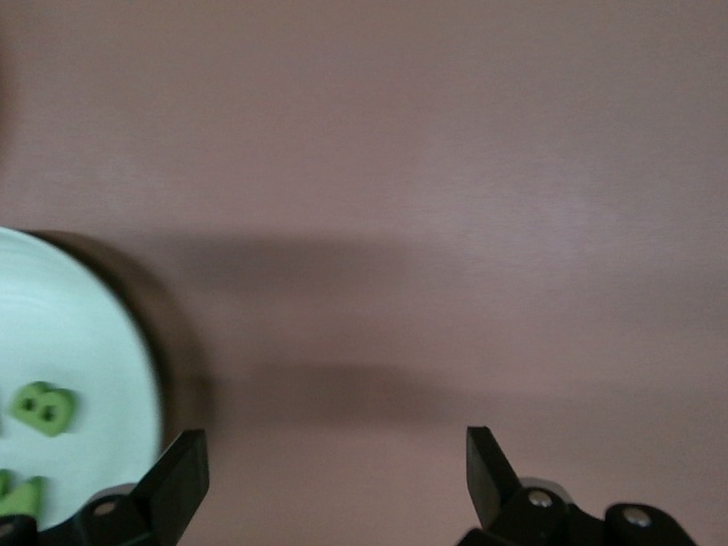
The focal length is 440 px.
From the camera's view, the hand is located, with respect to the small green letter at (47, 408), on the right.
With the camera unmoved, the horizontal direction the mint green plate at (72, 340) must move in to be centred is right.
